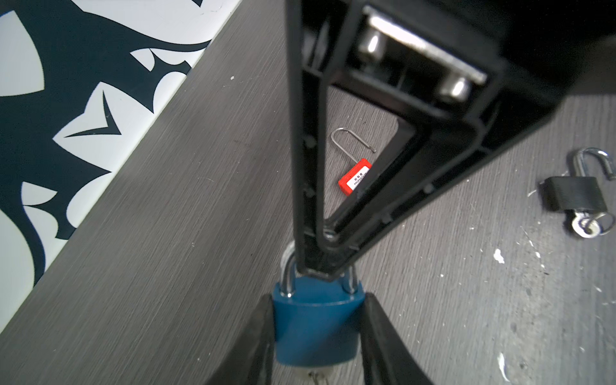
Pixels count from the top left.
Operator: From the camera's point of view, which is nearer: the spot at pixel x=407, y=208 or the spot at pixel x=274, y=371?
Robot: The spot at pixel x=407, y=208.
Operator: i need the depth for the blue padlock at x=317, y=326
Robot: About 85 mm.
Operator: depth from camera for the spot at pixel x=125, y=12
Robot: About 349 mm.
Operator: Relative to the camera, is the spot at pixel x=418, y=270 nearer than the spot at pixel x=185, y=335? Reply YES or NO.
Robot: YES.
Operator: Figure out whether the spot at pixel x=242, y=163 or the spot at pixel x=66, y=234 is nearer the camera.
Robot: The spot at pixel x=242, y=163.
